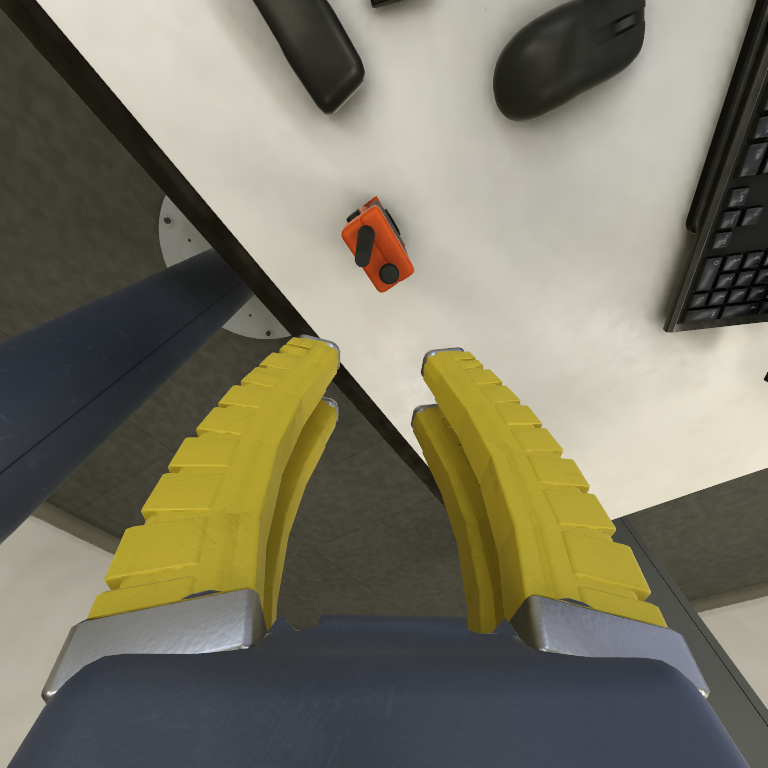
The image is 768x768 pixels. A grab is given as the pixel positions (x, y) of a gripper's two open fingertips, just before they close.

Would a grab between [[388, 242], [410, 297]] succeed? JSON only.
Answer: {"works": false, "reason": "finger_hits_object"}

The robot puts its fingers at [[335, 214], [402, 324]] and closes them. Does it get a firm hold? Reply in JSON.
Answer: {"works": true}

